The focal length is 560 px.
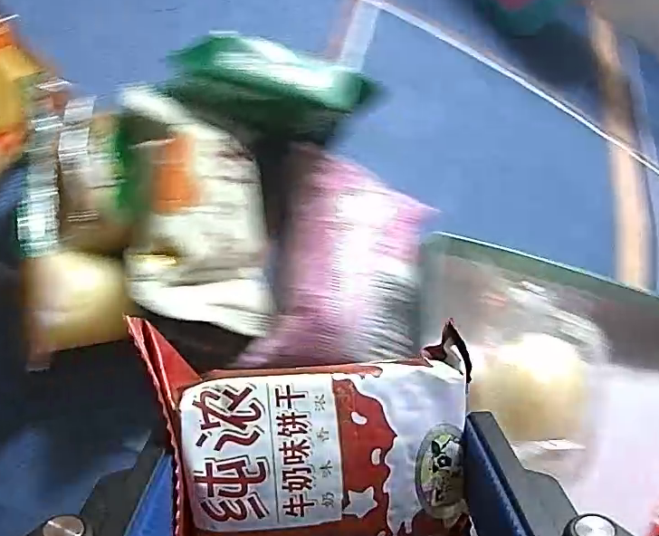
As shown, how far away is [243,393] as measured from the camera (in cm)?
10.3

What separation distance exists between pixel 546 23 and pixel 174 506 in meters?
0.401

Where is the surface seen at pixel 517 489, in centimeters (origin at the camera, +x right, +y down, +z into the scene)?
(3.2, 3.7, 8.5)

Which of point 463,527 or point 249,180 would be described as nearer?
point 463,527

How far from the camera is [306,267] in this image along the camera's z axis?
0.178m

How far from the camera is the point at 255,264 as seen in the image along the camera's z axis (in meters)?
0.185

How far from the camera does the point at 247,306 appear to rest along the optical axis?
0.574 feet

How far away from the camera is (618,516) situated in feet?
0.743

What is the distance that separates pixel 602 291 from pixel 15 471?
251 millimetres

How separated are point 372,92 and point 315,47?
7.6 cm

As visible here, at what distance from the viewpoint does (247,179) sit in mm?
196

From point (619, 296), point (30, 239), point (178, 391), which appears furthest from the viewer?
point (619, 296)

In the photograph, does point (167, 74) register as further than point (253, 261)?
Yes

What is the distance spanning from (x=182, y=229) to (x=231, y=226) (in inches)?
0.80

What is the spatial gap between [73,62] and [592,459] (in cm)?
29.4

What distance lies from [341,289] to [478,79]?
18.7 cm

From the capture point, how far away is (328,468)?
0.103 m

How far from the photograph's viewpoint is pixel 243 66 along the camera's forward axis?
190 mm

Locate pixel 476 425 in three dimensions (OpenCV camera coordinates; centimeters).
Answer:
(3.0, 3.2, 10.7)

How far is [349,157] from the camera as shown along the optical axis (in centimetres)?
24.2

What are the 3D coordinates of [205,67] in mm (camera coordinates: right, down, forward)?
(-44, -71, 186)

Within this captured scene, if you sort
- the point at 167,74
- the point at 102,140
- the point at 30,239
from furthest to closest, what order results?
the point at 167,74
the point at 102,140
the point at 30,239

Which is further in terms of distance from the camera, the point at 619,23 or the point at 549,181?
the point at 619,23
